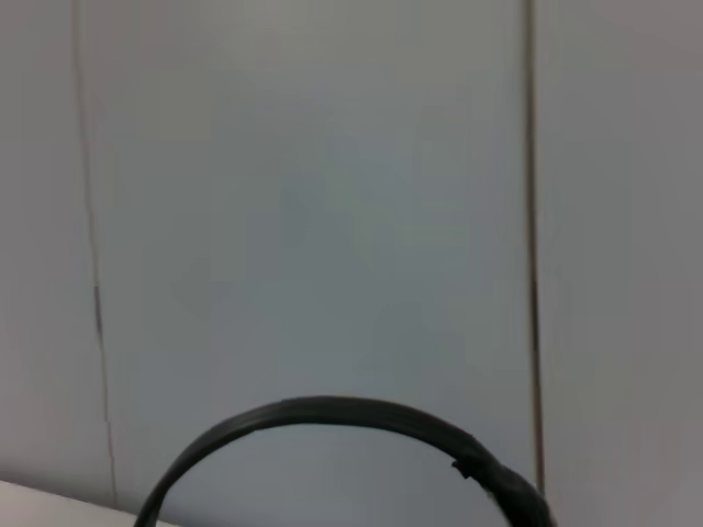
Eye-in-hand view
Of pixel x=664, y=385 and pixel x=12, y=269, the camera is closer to pixel x=664, y=385.
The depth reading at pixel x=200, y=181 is 52.1 centimeters.
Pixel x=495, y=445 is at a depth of 43.1 centimeters.
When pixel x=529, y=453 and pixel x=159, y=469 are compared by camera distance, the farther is pixel x=159, y=469.
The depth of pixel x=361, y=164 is 45.0 centimeters.
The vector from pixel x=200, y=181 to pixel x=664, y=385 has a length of 35.4 centimeters.
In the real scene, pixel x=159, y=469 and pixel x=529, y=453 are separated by 33.0 centimeters, point to point.
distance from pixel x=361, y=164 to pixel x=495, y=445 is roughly 20.5 centimeters
